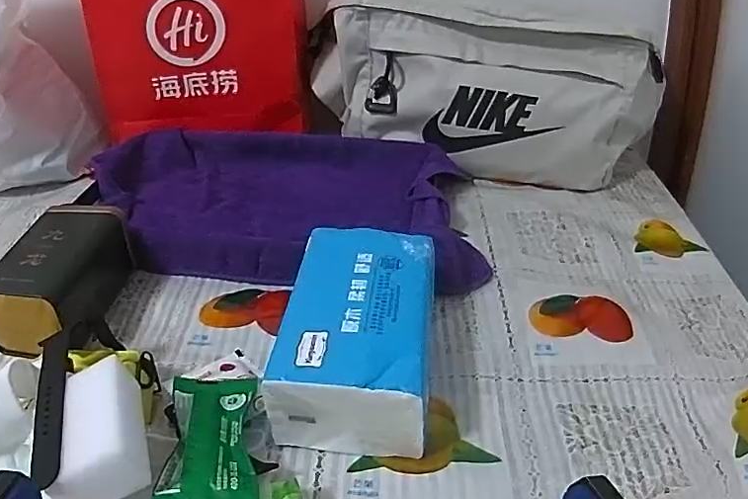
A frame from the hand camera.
[request] Determine whether the red bag seen at (x=193, y=7) or the green packet seen at (x=209, y=475) is closer to the camera.
[reply] the green packet
[request] I need to know which of the grey Nike pouch and the blue tissue pack is farther from the camera.
[reply] the grey Nike pouch
[request] the blue tissue pack broader than 70 mm
Answer yes or no.
[reply] yes
